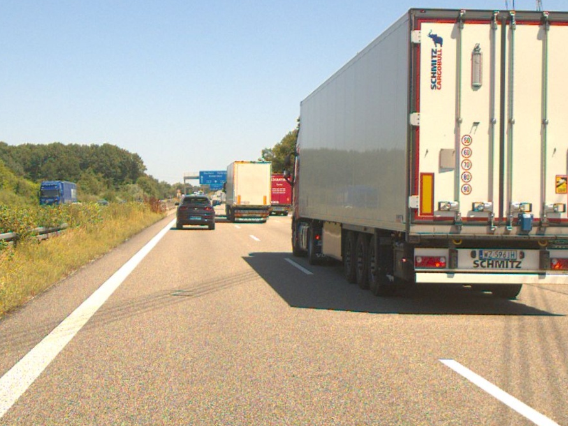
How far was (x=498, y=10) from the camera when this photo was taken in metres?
13.2

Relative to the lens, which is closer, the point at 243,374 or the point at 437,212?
the point at 243,374

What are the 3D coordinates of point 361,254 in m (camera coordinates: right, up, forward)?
(1.41, -0.71, 18.93)

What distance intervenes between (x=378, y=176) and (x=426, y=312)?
2.68m

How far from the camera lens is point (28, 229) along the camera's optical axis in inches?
910

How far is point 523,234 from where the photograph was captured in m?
13.3

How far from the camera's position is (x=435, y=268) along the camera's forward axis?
1319 centimetres

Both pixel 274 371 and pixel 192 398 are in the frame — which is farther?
pixel 274 371

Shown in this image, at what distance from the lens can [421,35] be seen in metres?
13.5

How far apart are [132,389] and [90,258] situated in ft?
55.4

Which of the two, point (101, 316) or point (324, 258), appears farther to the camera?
point (324, 258)

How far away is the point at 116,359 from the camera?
9.92 metres

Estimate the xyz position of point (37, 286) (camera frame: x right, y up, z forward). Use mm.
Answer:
(-4008, -1130, 16539)

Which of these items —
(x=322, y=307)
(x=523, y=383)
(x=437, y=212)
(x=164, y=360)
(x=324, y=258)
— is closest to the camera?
(x=523, y=383)

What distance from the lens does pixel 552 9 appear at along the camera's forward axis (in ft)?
43.4

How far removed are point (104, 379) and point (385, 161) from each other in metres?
8.13

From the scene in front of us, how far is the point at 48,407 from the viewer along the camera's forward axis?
7.69 metres

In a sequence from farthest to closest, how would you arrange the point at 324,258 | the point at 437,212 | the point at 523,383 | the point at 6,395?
1. the point at 324,258
2. the point at 437,212
3. the point at 523,383
4. the point at 6,395

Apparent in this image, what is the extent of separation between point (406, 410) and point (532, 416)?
35.8 inches

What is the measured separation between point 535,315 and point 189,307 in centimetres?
487

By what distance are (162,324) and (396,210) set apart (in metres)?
4.15

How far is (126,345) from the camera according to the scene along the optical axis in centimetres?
1105

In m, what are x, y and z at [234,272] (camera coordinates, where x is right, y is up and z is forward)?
(-1.05, -1.22, 22.13)
